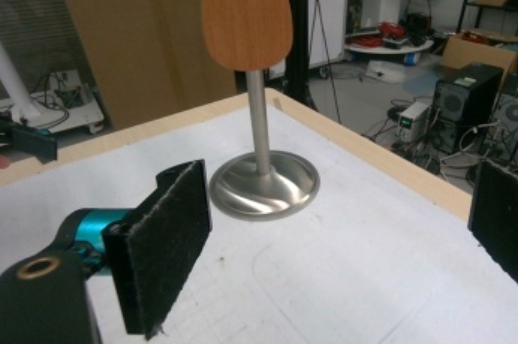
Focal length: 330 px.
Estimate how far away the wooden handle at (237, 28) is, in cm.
27.3
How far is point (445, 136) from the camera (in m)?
1.62
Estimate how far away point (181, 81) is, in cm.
186.3
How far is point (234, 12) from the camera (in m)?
0.26
